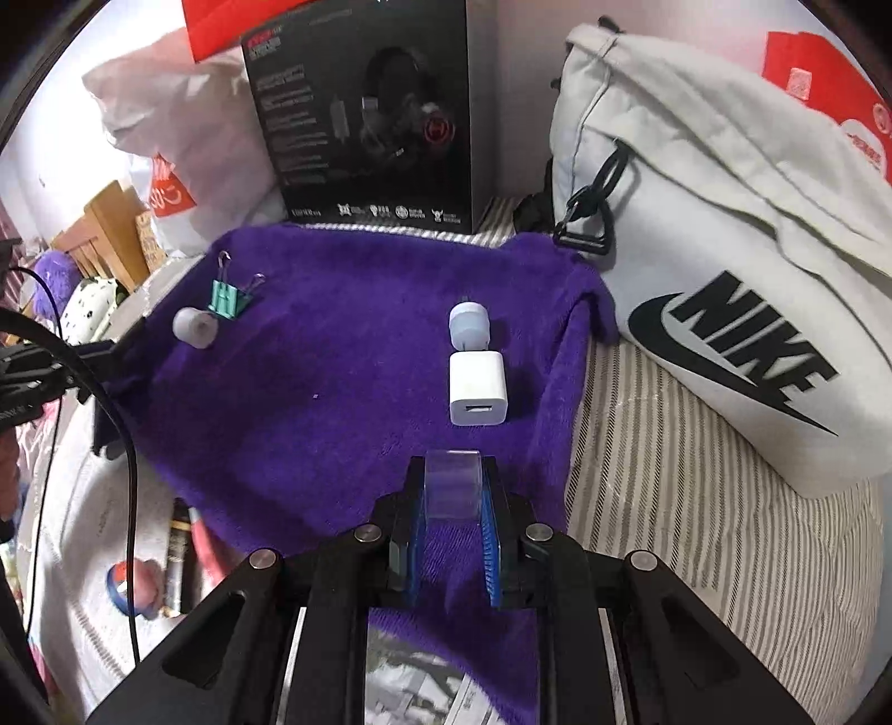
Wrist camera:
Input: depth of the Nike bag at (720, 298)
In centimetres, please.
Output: Roughly 12.3 centimetres.
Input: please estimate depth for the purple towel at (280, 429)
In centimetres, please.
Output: It's roughly 17.8 centimetres from the lens.
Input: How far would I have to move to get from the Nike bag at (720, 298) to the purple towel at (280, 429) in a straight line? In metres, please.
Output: The distance is about 0.242 metres.
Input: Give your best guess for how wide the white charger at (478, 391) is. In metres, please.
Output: My estimate is 0.026 metres.
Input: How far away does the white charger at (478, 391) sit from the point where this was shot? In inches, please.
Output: That's 6.2 inches.
